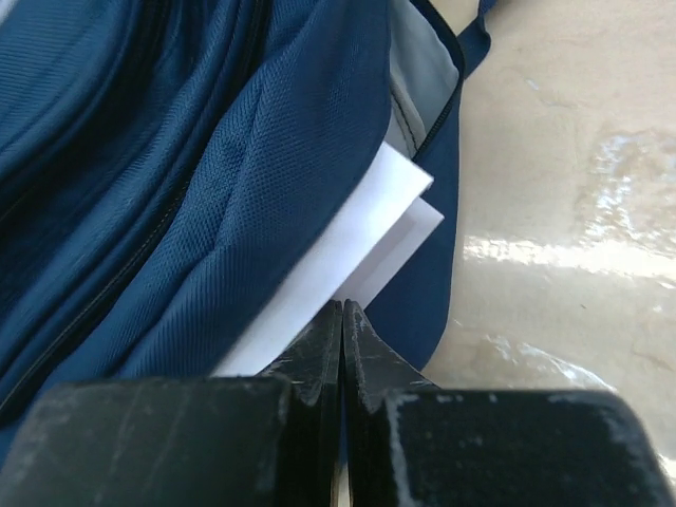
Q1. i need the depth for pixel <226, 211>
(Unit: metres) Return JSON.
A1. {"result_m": 0.116}

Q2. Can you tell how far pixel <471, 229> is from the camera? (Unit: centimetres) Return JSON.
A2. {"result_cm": 24.4}

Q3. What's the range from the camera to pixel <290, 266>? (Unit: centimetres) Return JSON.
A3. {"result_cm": 13.3}

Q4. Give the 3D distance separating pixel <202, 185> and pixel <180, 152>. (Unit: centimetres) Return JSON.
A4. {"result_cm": 2.2}

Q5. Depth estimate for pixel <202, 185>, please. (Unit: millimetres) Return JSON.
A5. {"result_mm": 120}

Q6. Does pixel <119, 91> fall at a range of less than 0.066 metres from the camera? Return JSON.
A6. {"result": false}

